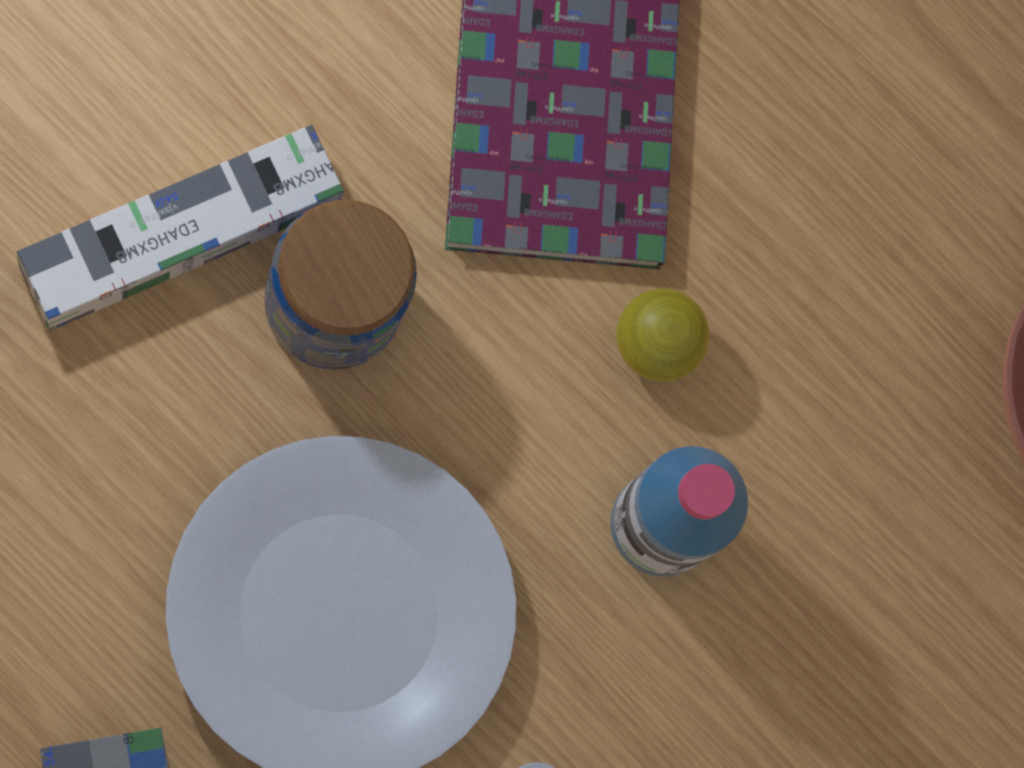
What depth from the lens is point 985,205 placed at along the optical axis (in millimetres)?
1930

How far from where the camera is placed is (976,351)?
191.2 cm

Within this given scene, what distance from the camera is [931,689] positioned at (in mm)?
1870

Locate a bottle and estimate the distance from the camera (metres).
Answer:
(679, 511), 1.741 metres

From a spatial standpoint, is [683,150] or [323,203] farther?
[683,150]

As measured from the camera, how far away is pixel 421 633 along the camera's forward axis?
1.831 metres

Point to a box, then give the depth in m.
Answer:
(178,227), 1.821 m

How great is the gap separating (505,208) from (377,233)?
13.0cm

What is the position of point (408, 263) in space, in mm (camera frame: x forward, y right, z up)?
(1762, -60, 69)

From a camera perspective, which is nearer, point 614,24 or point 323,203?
point 323,203

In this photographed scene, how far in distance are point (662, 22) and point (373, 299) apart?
28.7 centimetres

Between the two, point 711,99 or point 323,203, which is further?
point 711,99

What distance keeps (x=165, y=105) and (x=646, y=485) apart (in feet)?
1.265

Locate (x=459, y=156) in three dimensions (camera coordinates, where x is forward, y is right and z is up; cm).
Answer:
(187.0, -3.2, 13.9)

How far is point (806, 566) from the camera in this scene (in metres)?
1.873

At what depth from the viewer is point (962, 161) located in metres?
1.933

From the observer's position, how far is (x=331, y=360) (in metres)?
1.822

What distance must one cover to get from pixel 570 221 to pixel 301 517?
0.245m

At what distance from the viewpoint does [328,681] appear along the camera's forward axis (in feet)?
5.965
